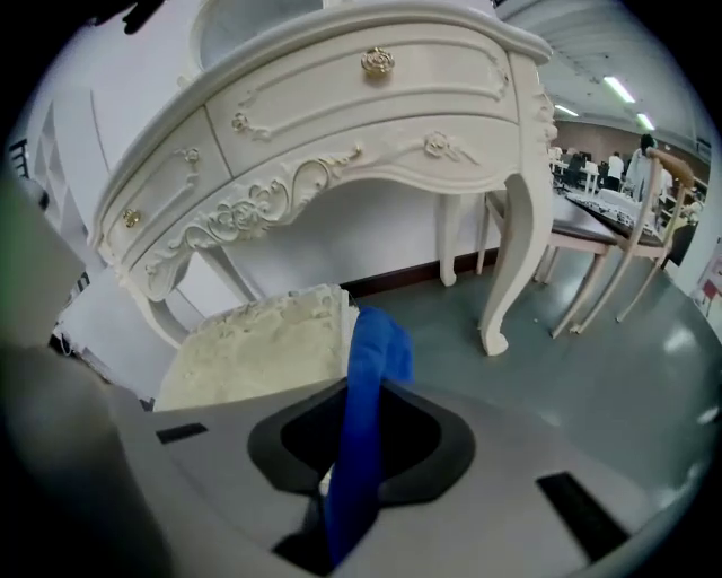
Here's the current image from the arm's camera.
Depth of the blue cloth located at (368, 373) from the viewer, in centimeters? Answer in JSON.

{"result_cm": 9.7}

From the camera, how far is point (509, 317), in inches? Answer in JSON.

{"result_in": 21.6}

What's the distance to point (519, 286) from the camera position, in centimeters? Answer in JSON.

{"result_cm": 29.8}

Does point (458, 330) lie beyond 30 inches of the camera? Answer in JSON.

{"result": false}

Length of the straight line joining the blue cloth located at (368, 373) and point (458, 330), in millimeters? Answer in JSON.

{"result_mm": 628}

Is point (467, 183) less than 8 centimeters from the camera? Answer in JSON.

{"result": false}

